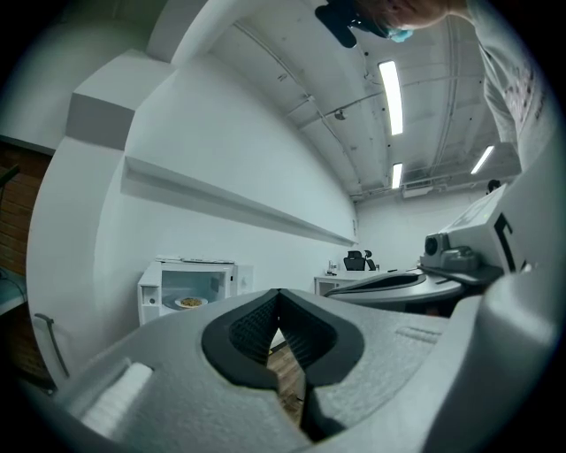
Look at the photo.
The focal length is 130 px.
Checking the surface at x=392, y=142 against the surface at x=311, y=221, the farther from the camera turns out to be the surface at x=392, y=142.
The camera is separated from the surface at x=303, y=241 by one hundred eighty centimetres.
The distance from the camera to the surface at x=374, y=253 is three hundred eighty-eight centimetres.
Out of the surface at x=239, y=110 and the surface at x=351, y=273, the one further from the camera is the surface at x=351, y=273.
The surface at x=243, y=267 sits sixty-two centimetres from the camera.
